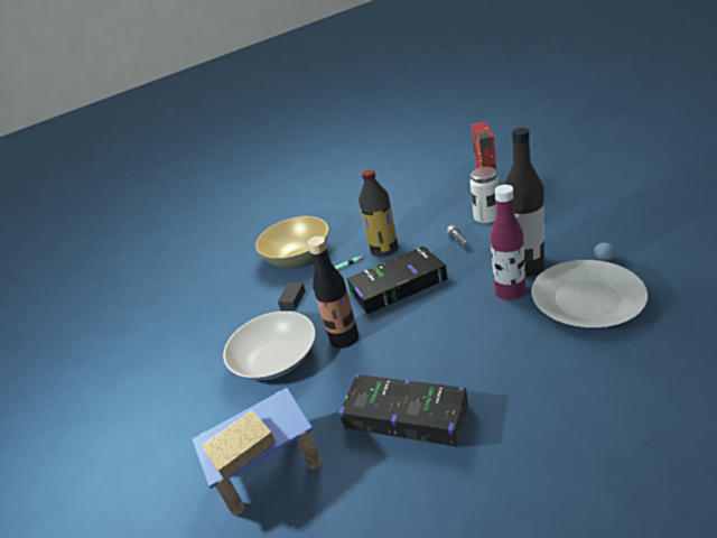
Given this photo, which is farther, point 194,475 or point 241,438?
point 194,475

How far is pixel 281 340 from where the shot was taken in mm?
1118

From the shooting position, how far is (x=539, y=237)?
108.2cm

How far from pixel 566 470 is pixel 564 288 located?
401mm

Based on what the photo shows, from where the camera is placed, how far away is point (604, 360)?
915mm

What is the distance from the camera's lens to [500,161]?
1564 mm

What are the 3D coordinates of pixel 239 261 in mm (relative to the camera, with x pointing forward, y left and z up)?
(1412, 306, 19)

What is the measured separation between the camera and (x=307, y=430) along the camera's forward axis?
32.11 inches

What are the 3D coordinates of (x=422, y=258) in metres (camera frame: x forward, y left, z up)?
(1.191, -0.139, 0.023)

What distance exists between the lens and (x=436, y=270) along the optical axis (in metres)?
1.15

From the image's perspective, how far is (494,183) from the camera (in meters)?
1.26

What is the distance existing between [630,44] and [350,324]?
1.81 m

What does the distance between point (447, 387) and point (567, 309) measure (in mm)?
303

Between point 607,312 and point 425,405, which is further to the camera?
point 607,312

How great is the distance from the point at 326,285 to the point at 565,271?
48.2cm

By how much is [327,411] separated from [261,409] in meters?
0.13

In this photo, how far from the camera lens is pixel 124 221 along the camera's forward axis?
175.9 centimetres

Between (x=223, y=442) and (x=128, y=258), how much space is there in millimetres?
922

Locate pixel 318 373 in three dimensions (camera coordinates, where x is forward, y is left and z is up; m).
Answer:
(1.026, 0.074, -0.195)

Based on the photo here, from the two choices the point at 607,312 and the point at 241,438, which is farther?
the point at 607,312

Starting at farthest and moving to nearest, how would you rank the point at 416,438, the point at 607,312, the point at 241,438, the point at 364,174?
the point at 364,174 → the point at 607,312 → the point at 416,438 → the point at 241,438

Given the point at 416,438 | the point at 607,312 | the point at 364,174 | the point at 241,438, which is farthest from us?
the point at 364,174

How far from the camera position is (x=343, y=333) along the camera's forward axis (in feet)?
3.44
